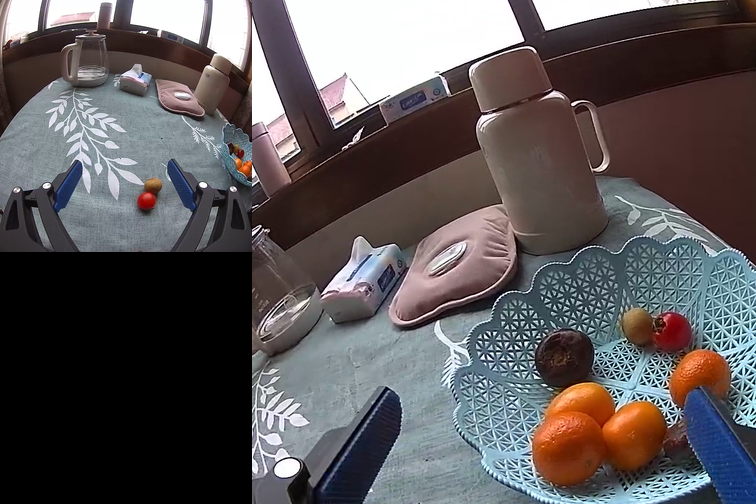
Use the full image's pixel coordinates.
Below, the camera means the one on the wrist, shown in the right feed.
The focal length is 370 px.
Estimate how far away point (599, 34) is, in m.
0.651
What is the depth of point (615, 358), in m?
0.269
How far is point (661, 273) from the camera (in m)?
0.284
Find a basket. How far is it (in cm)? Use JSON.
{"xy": [753, 280], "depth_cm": 21.5}
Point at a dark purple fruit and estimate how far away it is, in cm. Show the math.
Pixel: (563, 357)
Opposite edges: (535, 367), (594, 347)
Size in pixels = √((594 − 535)² + (367 − 347)²) = 62 px
Actual size ≈ 4.4 cm
Distance from the camera = focal length × actual size ÷ size in pixels = 370 × 4.4 ÷ 62 = 26.3 cm
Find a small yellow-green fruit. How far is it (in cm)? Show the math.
Pixel: (638, 325)
Opposite edges: (637, 307), (637, 346)
Size in pixels = 346 − 307 = 39 px
Actual size ≈ 2.8 cm
Distance from the camera = focal length × actual size ÷ size in pixels = 370 × 2.8 ÷ 39 = 26.6 cm
